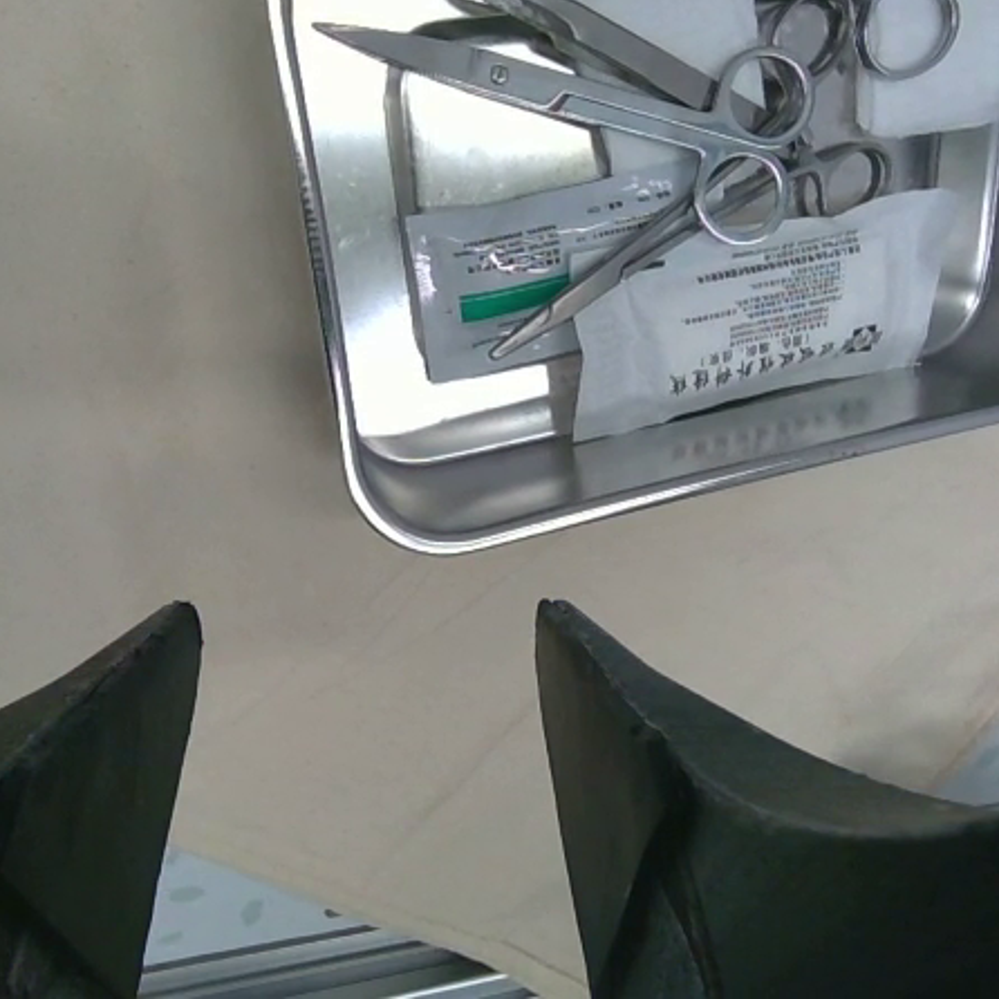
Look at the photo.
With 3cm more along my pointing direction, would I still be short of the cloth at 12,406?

Yep

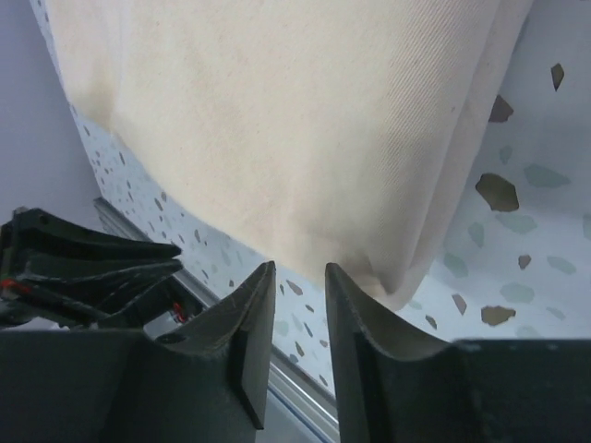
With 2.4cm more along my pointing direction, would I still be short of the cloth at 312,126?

Yep

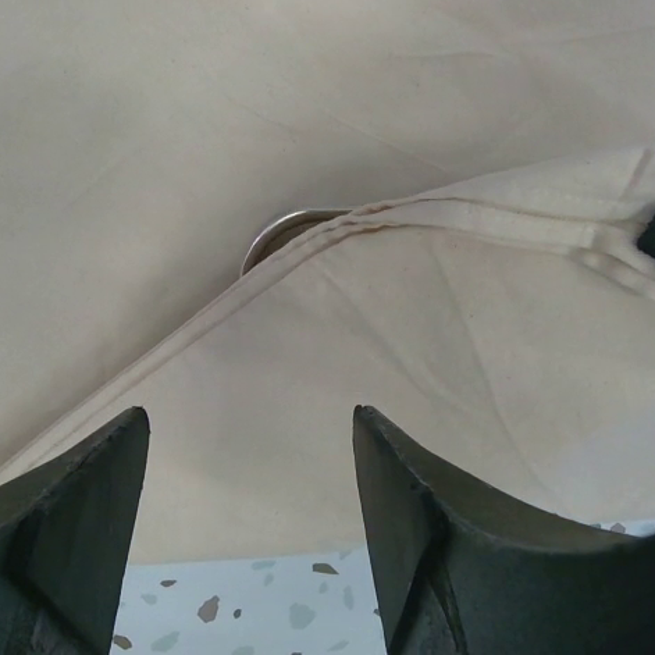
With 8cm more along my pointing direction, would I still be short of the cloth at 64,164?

Yep

